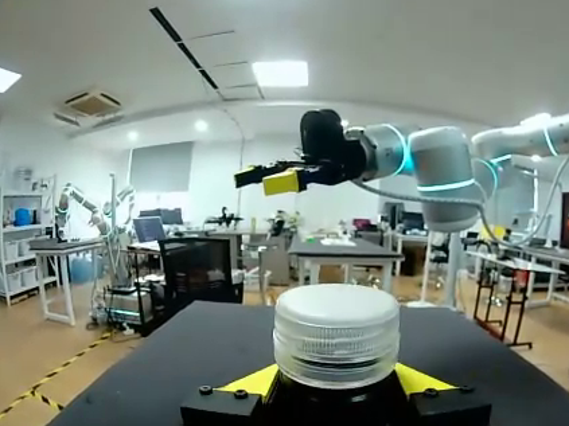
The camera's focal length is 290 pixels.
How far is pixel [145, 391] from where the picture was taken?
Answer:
I'd say 28.4 centimeters.
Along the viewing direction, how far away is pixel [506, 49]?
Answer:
Close to 160.9 centimeters.
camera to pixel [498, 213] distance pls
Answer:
It's about 412.4 centimeters away.
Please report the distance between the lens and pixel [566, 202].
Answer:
I'd estimate 364.5 centimeters.
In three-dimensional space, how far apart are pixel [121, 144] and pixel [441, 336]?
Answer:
My estimate is 573.1 centimeters.
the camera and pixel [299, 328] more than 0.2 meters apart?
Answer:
No
